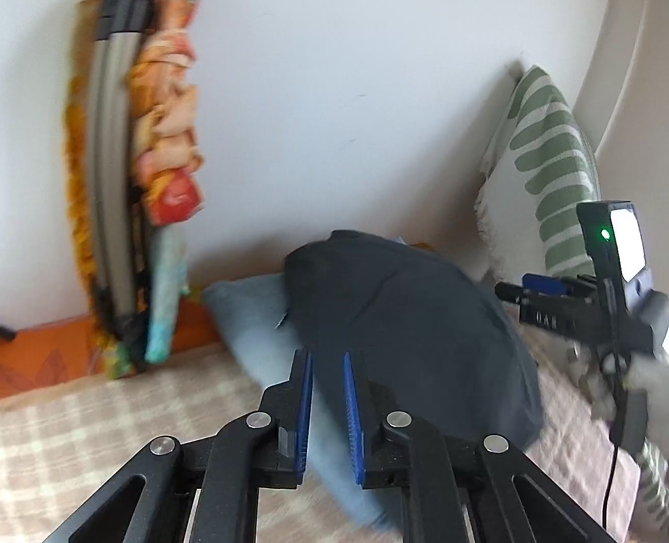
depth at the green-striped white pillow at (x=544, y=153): 41.2 centimetres
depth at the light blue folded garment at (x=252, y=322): 27.1 centimetres
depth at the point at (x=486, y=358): 27.2 centimetres
